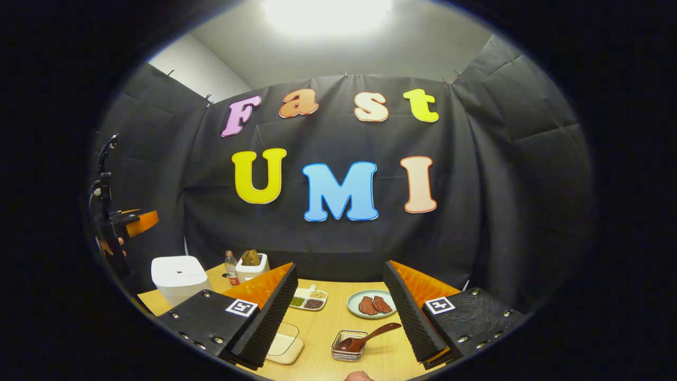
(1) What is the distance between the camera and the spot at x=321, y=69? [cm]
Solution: 191.6
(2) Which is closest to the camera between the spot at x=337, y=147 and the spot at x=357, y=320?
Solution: spot at x=357, y=320
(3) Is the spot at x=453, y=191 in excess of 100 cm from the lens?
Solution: no
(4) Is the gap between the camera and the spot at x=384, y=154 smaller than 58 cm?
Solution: no
